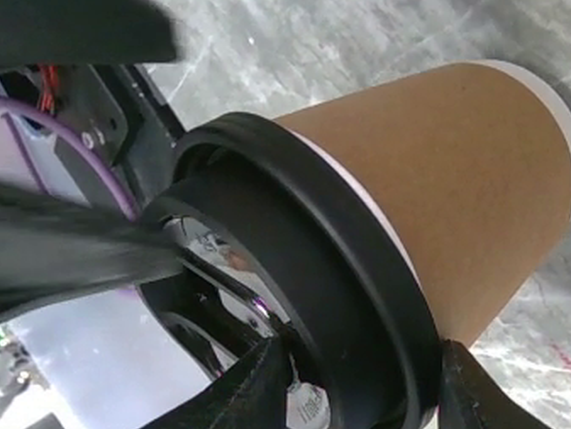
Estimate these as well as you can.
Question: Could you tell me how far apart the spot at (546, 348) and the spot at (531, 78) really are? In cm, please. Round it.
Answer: 10

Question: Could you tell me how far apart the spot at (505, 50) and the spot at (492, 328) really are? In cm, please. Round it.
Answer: 11

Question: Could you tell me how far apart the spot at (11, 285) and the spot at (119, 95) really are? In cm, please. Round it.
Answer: 26

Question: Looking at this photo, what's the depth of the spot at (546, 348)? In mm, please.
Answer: 234

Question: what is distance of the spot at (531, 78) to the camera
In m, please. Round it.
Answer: 0.19

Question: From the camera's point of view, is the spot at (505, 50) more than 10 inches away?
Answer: No.

